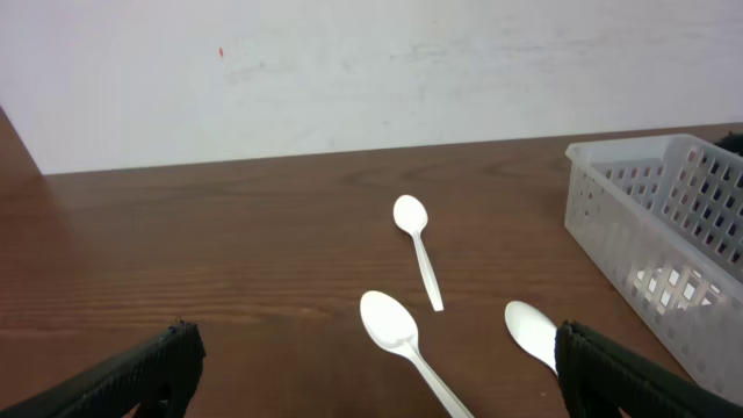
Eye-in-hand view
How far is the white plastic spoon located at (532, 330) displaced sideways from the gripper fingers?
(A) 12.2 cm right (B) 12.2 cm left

(A)

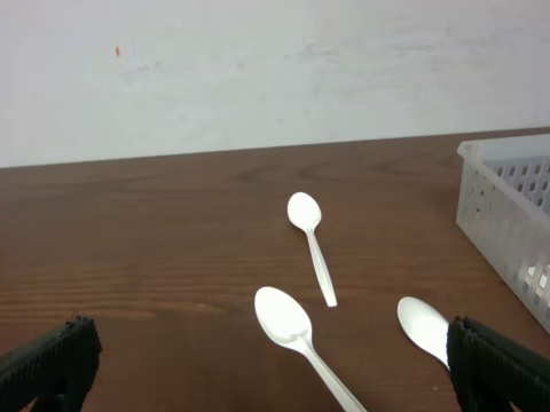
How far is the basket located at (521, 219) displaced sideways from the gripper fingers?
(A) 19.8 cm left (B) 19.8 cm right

(B)

